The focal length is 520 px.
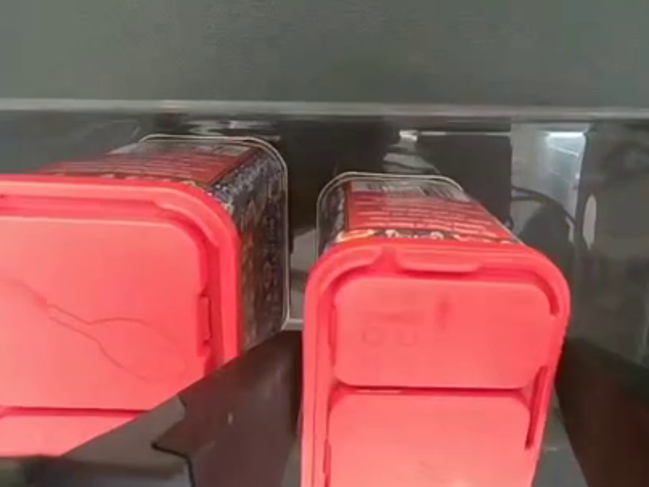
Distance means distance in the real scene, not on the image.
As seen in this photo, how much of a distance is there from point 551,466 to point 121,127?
0.199 metres

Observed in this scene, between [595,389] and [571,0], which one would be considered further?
[571,0]

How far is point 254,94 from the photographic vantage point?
164 millimetres

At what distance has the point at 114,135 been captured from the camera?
168mm

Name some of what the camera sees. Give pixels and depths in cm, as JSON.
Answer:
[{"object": "pink-lidded tin", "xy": [429, 392], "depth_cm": 9.1}]

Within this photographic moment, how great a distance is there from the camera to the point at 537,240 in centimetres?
17.2

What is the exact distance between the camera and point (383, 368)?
8.9 centimetres

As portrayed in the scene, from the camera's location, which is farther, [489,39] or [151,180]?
[489,39]

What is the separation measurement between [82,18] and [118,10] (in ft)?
0.034

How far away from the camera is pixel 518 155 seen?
0.166 metres

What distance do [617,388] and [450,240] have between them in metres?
0.036

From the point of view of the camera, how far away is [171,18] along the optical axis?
159mm

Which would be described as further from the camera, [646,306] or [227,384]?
[646,306]

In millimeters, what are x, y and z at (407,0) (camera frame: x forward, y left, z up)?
(155, -25, 72)

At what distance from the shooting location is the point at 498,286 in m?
0.084

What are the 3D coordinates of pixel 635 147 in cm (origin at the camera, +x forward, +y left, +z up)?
(16.4, -10.4, 3.2)

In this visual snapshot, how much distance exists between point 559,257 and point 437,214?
0.085 meters

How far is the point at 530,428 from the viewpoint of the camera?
0.093 m
